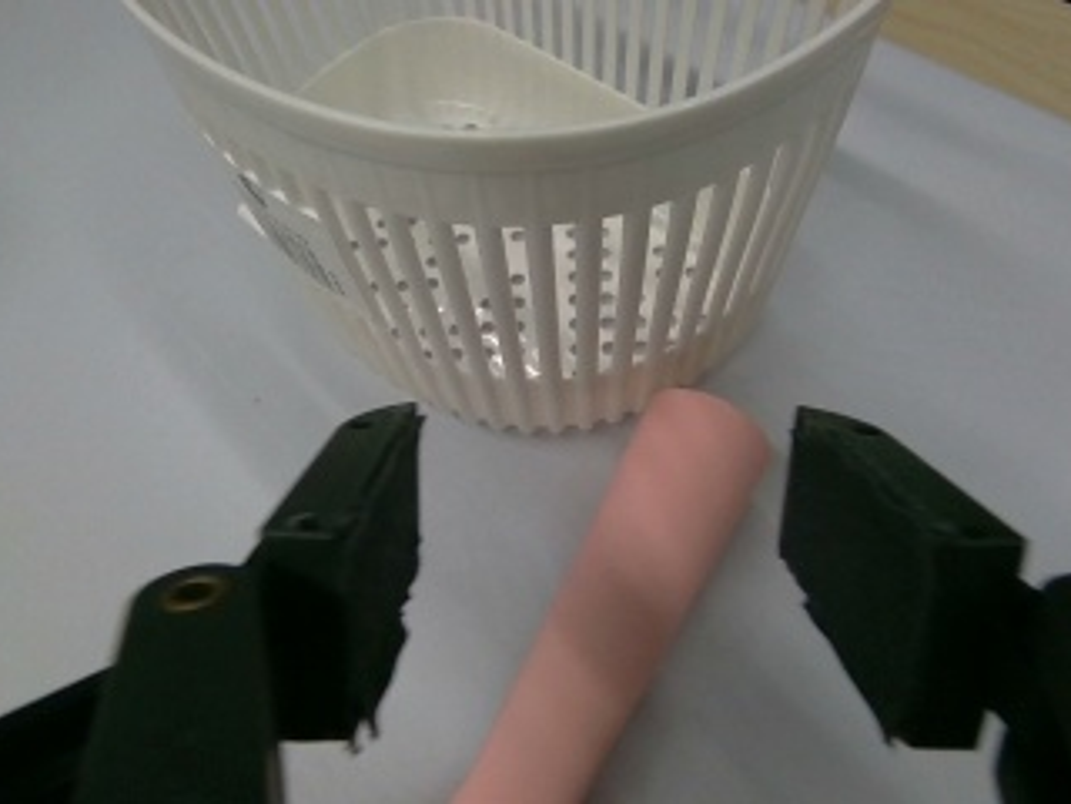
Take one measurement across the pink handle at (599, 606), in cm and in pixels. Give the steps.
Real size ≈ 2.3 cm
Edges: (562, 588), (667, 640)
Size in the image = √((667 − 562)² + (640 − 588)²) = 117 px
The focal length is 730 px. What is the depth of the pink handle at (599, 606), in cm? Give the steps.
Depth = focal length × real size ÷ size in the image = 730 × 2.3 ÷ 117 = 14.4 cm
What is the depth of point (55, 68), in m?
0.29
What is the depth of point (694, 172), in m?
0.11
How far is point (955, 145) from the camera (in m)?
0.23
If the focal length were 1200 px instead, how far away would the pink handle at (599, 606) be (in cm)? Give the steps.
Depth = focal length × real size ÷ size in the image = 1200 × 2.3 ÷ 117 = 23.6 cm
